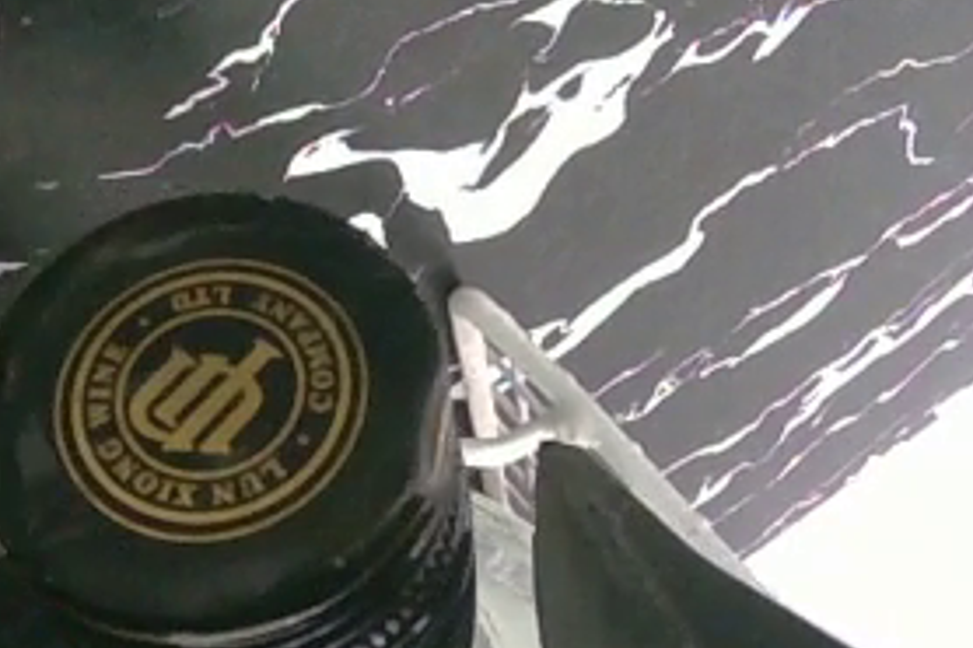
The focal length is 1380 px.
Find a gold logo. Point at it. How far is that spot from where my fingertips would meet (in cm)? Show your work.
Where the fingertips would meet: pixel (352, 470), depth ≈ 14.9 cm
Gold logo: pixel (211, 387), depth ≈ 9.5 cm
Ahead = object depth - fingertip depth = 9.5 - 14.9 = -5.4 cm
Right of the fingertips ≈ -0.9 cm
Down from the fingertips ≈ -1.3 cm
Distance = sqrt(ahead^2 + right^2 + down^2) = sqrt((-5.4)^2 + (-0.9)^2 + (-1.3)^2) = 5.6 cm
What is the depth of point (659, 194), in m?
0.214
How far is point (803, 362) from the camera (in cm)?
31.5
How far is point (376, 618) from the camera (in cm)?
9.8
